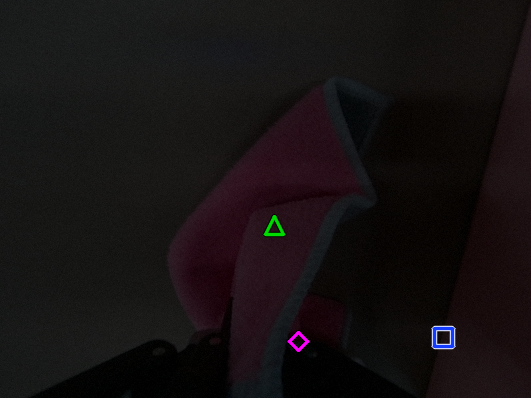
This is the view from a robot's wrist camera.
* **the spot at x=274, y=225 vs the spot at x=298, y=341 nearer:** The spot at x=274, y=225
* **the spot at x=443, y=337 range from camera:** 8 in
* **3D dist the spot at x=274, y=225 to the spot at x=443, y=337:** 6 in
